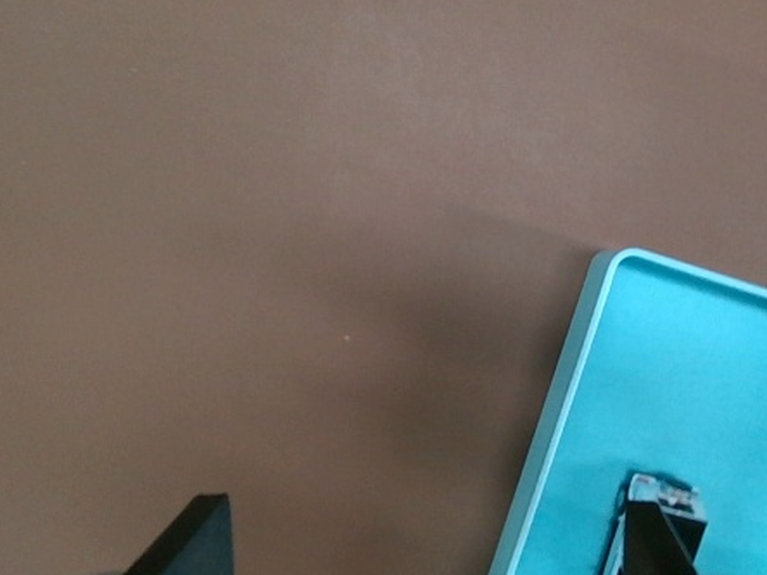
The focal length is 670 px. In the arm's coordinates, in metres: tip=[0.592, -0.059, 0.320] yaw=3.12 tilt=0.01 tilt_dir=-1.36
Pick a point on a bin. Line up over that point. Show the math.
Bin: at (733, 375)
Going straight down, the gripper lands at: (459, 309)
Gap right in the picture ≈ 0.200 m
Gap up in the picture ≈ -0.053 m
Picture right, in the arm's axes = (cos(yaw), sin(yaw)) = (cos(3.12), sin(3.12)) = (-1.000, 0.022)
Picture up, in the arm's axes = (-sin(yaw), cos(yaw)) = (-0.022, -1.000)
Move = gap right · picture right + gap up · picture up = 0.200 · (-1.000, 0.022) + (-0.053) · (-0.022, -1.000) = (-0.199, 0.057) m
New position = tip + move = (0.592, -0.059) + (-0.199, 0.057) = (0.393, -0.002) m
Length of the move = √((-0.199)² + 0.057²) = 0.207 m
Already lined up (within 0.02 m)? 0.207 ≥ 0.02, so no
